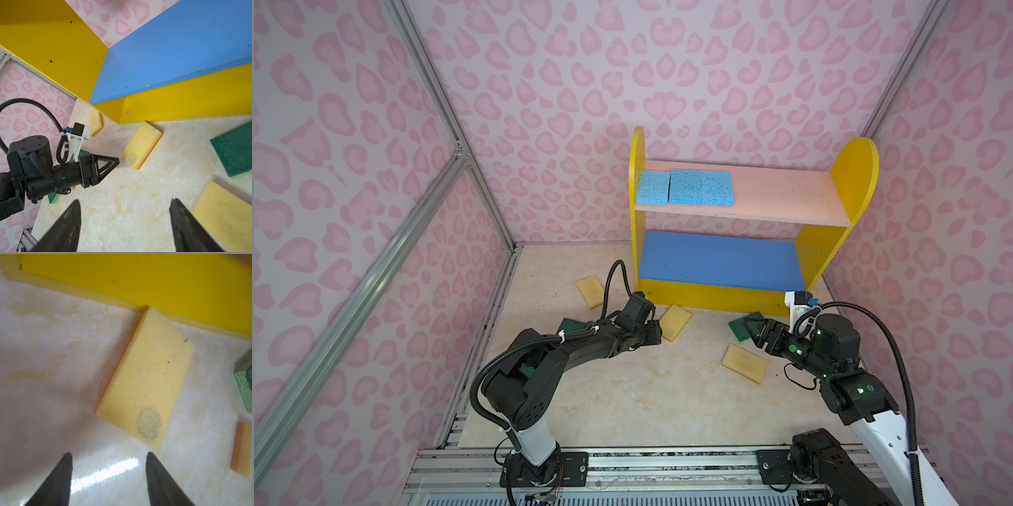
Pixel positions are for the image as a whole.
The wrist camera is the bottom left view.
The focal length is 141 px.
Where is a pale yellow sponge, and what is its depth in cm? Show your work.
Pixel: (147, 380)
Opposite edges: (126, 432), (176, 329)
Size in pixels = sqrt((176 - 126)^2 + (432 - 329)^2) = 114 px
Real size: about 11.1 cm
Distance = focal length * real size / size in pixels = 141 * 11.1 / 114 = 13.7 cm
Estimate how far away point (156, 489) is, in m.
0.074
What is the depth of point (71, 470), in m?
0.090
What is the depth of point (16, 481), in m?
0.107
